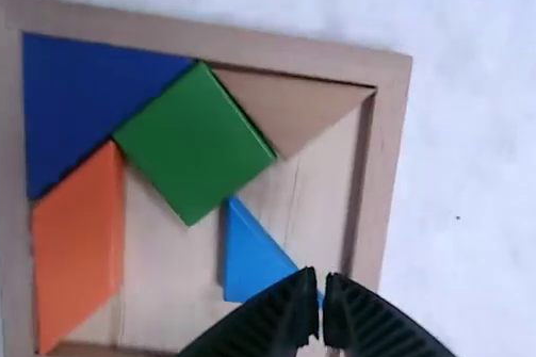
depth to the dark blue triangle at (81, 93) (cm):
14
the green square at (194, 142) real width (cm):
4
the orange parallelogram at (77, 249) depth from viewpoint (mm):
152
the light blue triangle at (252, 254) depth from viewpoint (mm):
159
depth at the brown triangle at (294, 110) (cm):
14
